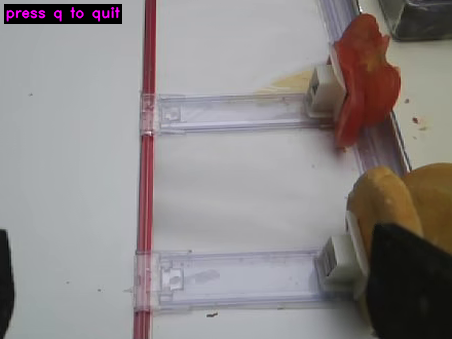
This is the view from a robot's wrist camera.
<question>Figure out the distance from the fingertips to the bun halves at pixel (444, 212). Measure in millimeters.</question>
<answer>212 millimeters</answer>
